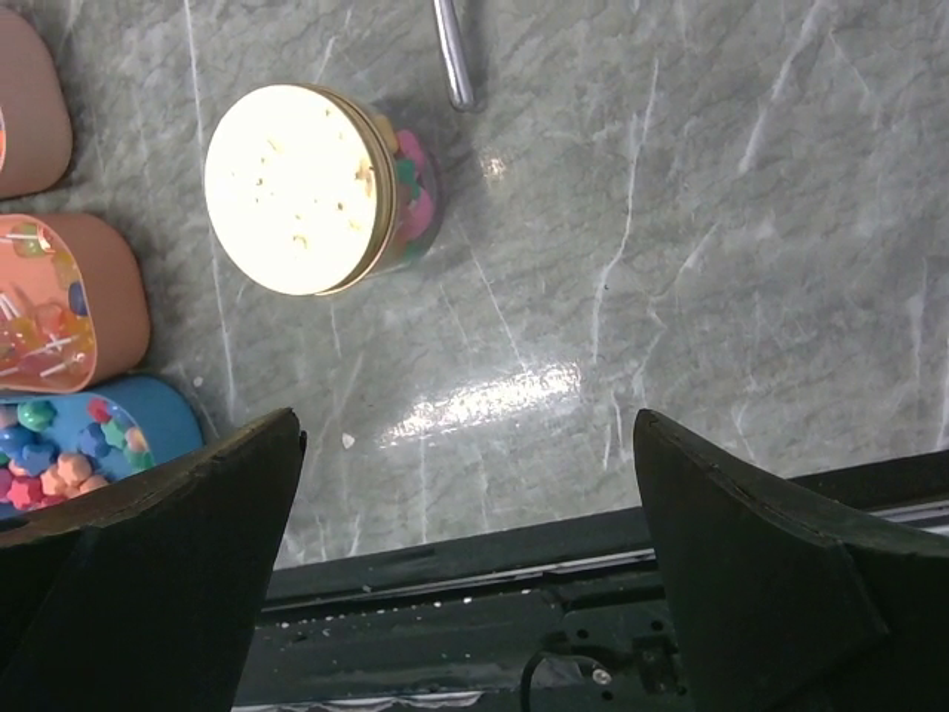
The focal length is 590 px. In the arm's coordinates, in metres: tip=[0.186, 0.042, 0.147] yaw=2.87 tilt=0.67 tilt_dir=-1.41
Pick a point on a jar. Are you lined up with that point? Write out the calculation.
Jar: pixel (323, 199)
Spot straight below the gripper: (571, 315)
Gap right in the picture: about -0.087 m
Gap up in the picture: about 0.055 m
Picture right, in the arm's axes = (cos(yaw), sin(yaw)) = (cos(2.87), sin(2.87)) = (-0.963, 0.268)
Picture up, in the arm's axes = (-sin(yaw), cos(yaw)) = (-0.268, -0.963)
Move = gap right * picture right + gap up * picture up = -0.087 * (-0.963, 0.268) + 0.055 * (-0.268, -0.963) = (0.069, -0.076) m
New position = tip + move = (0.186, 0.042) + (0.069, -0.076) = (0.255, -0.034) m
Distance to move = sqrt(0.069^2 + (-0.076)^2) = 0.103 m
Lined up (within 0.02 m)? 0.103 >= 0.02, so no
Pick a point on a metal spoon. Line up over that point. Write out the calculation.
Metal spoon: pixel (450, 36)
Spot straight below the gripper: (571, 315)
Gap right in the picture: about -0.050 m
Gap up in the picture: about 0.120 m
Picture right, in the arm's axes = (cos(yaw), sin(yaw)) = (cos(2.87), sin(2.87)) = (-0.963, 0.268)
Picture up, in the arm's axes = (-sin(yaw), cos(yaw)) = (-0.268, -0.963)
Move = gap right * picture right + gap up * picture up = -0.050 * (-0.963, 0.268) + 0.120 * (-0.268, -0.963) = (0.016, -0.129) m
New position = tip + move = (0.186, 0.042) + (0.016, -0.129) = (0.202, -0.087) m
Distance to move = sqrt(0.016^2 + (-0.129)^2) = 0.130 m
Already lined up (within 0.02 m)? 0.130 >= 0.02, so no
